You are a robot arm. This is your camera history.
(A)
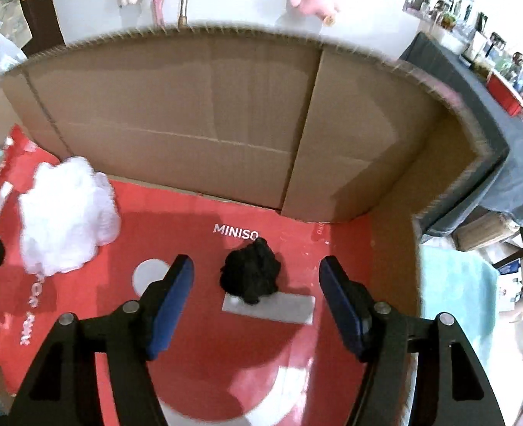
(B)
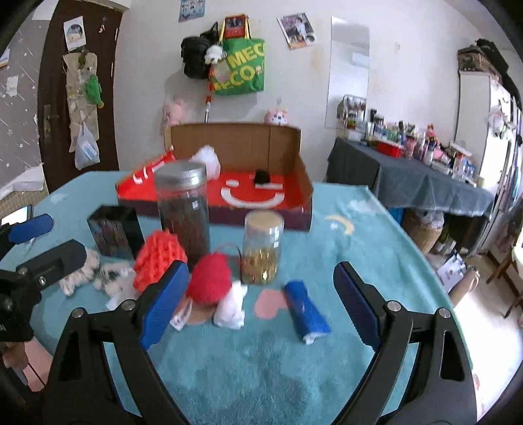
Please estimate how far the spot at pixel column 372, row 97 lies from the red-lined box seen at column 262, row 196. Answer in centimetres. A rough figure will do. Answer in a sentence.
It's about 131 cm.
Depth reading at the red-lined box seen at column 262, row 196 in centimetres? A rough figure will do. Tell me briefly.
Around 43 cm.
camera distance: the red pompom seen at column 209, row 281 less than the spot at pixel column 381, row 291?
Yes
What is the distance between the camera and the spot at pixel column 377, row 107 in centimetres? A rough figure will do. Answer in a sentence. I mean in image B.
I'd say 115 cm.
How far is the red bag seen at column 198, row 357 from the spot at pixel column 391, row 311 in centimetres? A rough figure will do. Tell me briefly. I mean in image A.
Straight line: 13 cm.
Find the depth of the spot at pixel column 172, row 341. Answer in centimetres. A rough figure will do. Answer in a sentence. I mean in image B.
It's roughly 15 cm from the lens.
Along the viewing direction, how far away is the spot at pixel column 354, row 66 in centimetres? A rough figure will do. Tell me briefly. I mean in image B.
103 cm.
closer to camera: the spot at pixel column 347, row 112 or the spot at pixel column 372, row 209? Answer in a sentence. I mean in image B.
Pretty sure it's the spot at pixel column 372, row 209.
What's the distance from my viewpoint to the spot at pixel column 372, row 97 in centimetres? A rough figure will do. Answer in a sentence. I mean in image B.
Its depth is about 112 cm.
